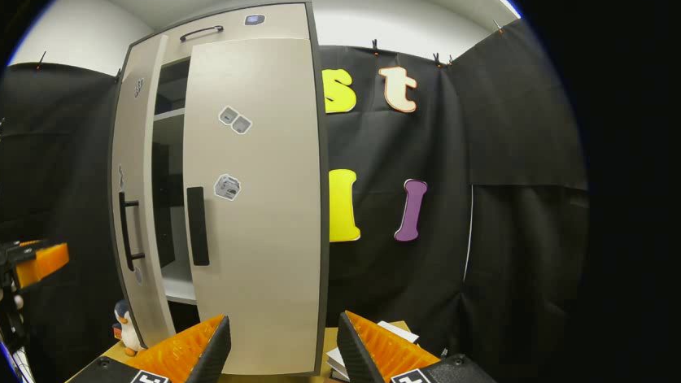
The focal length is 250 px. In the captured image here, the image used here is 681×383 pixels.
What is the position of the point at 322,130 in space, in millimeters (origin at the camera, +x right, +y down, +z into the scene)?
(-27, -128, 440)

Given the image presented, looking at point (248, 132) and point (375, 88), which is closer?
point (248, 132)

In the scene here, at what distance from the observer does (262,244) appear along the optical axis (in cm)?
40.5

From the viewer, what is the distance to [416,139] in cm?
107.1

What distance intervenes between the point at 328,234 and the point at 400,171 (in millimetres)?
703

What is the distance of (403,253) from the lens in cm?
106.1

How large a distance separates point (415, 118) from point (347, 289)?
37.24 inches

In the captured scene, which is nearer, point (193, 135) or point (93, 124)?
point (193, 135)

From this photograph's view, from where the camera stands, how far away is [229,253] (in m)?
0.389

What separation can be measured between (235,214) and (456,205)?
3.362ft

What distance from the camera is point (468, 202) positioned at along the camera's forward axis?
1.087 metres

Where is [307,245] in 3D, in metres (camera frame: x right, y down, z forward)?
(-0.058, 0.110, 0.428)

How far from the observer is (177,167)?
0.655 meters

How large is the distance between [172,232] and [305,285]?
0.505 meters

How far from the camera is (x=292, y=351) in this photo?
16.55 inches

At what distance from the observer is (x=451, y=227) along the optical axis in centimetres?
108.5

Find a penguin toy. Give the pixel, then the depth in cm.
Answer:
[127,329], 44.1 cm
